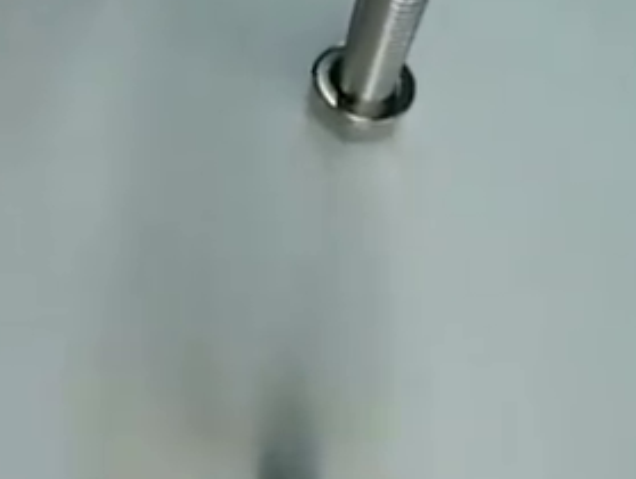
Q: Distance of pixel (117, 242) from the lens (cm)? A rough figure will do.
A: 15 centimeters.
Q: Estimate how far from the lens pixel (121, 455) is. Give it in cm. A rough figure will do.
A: 12 centimeters.
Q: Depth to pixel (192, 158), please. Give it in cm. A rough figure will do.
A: 16 centimeters.
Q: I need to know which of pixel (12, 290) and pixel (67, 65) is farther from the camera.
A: Pixel (67, 65).
